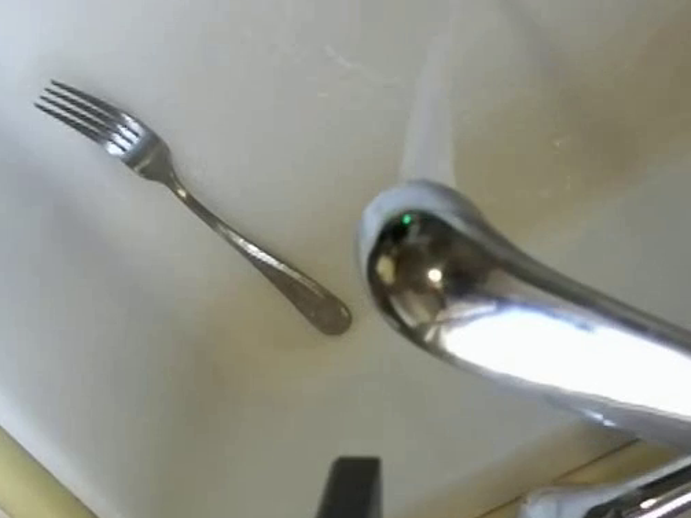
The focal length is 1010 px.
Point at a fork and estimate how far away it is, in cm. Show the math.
Location: (68, 105)
Edge pixels: (49, 83), (351, 321)
Size in the image = sqrt((351 - 49)^2 + (321 - 83)^2) = 385 px
Real size ≈ 21.4 cm
Distance = focal length * real size / size in the image = 1010 * 21.4 / 385 = 56.1 cm
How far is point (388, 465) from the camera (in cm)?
54.2
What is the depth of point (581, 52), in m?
0.529
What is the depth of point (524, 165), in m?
0.563
